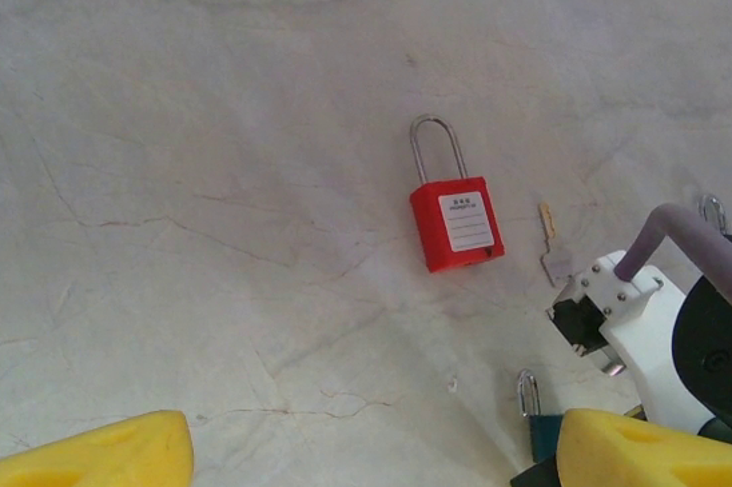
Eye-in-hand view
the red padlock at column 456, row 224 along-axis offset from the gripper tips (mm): 181
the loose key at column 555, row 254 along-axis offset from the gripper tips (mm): 215
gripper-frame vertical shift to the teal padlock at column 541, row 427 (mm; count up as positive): -137
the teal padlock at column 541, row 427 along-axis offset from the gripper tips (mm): 137
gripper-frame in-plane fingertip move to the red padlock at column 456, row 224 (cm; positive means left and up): (-4.4, -3.9)
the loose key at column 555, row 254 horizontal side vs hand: right
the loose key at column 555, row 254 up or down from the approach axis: down
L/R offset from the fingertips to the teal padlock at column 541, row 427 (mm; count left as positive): -90
